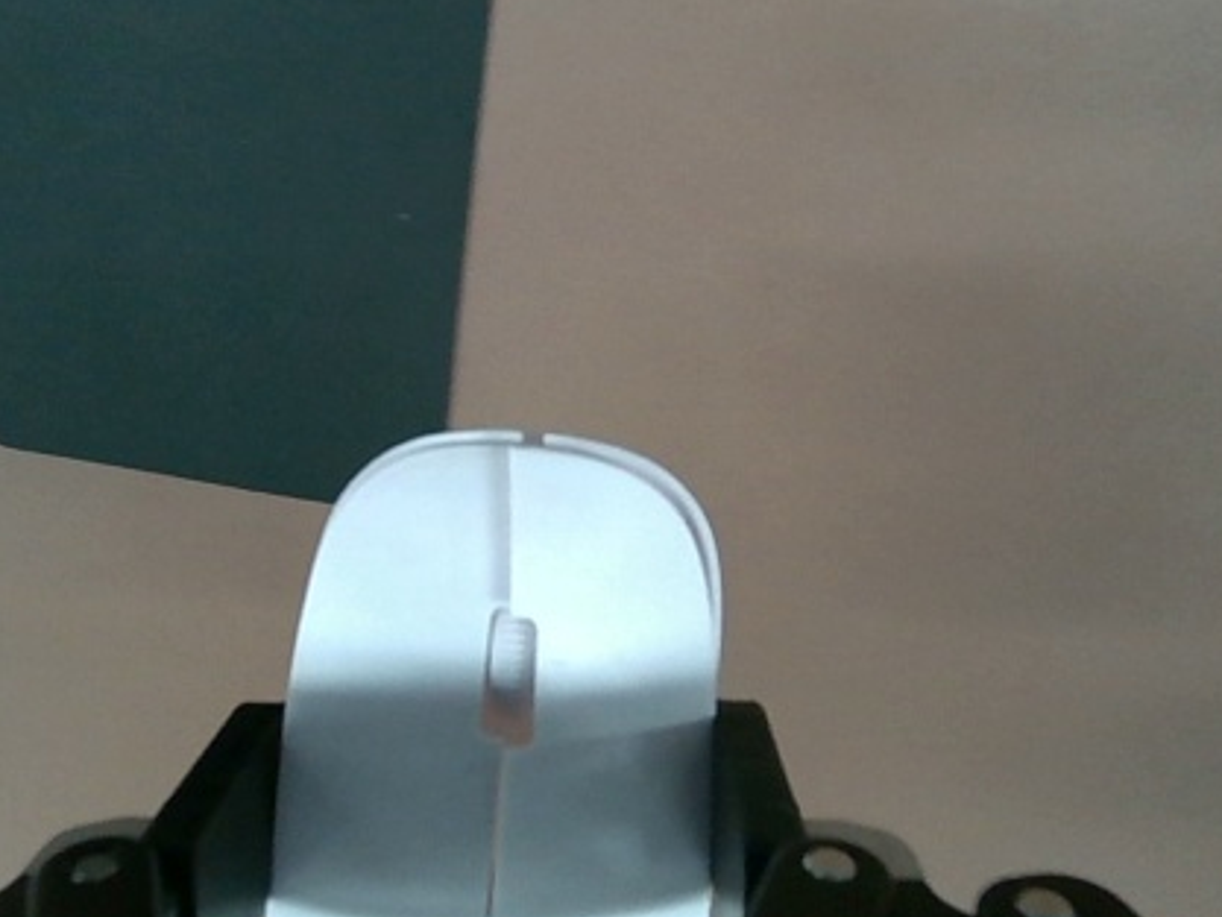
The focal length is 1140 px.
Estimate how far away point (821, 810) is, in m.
0.403
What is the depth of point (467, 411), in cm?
36.9
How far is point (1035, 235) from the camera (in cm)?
33.3
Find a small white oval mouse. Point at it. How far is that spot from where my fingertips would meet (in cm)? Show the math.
Where the fingertips would meet: pixel (494, 793), depth ≈ 16.4 cm
Small white oval mouse: pixel (493, 789), depth ≈ 13.9 cm
Forward = object depth − fingertip depth = 13.9 − 16.4 = -2.5 cm
Right of the fingertips ≈ 0.1 cm
Down from the fingertips ≈ -1.0 cm
Total distance = √(forward² + right² + down²) = √((-2.5)² + 0.1² + (-1.0)²) = 2.7 cm
